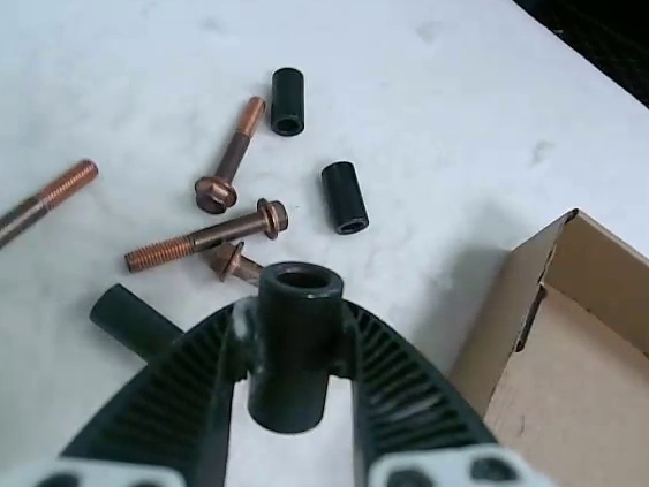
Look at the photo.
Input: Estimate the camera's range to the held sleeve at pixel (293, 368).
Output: roughly 4.8 inches
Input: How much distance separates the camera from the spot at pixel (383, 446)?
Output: roughly 3.4 inches
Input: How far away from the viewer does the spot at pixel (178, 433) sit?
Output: roughly 3.5 inches
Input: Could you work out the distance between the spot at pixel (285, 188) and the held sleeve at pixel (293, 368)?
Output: roughly 6.6 inches
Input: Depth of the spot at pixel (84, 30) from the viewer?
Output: roughly 11.0 inches
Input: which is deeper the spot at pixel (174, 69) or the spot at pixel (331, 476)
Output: the spot at pixel (174, 69)
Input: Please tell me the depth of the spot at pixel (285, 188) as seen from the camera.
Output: roughly 10.9 inches
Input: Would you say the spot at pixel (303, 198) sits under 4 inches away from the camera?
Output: no
